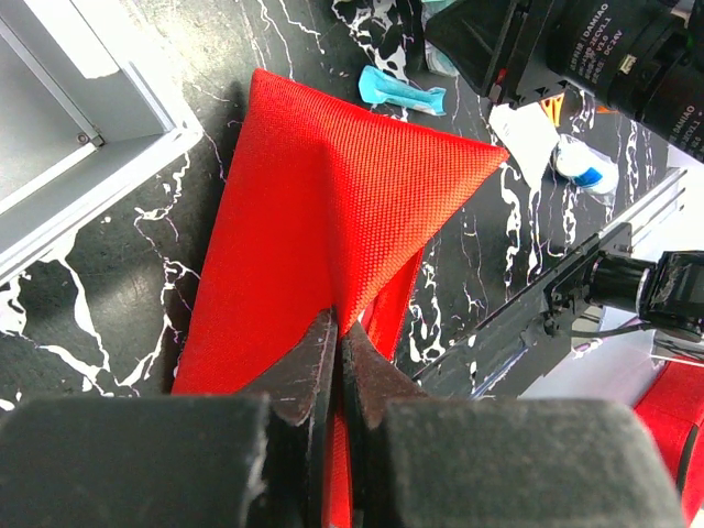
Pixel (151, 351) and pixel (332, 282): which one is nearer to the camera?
Pixel (332, 282)

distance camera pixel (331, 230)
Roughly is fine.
Around 14 cm

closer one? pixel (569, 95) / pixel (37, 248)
Pixel (37, 248)

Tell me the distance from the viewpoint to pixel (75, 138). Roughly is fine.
Around 19 cm

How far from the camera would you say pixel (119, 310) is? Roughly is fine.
Around 21 cm

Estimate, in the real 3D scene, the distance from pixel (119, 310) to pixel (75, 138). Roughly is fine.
Around 8 cm

